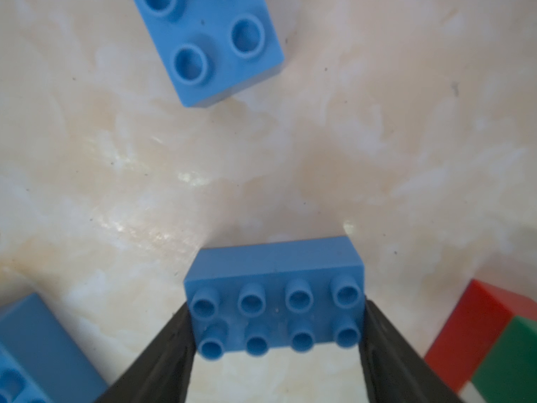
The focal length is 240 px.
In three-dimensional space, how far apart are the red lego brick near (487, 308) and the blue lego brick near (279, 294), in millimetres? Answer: 88 millimetres
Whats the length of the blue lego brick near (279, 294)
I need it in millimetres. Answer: 60 millimetres
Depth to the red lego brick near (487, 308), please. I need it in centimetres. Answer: 9.8 centimetres
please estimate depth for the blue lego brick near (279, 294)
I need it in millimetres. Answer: 84 millimetres
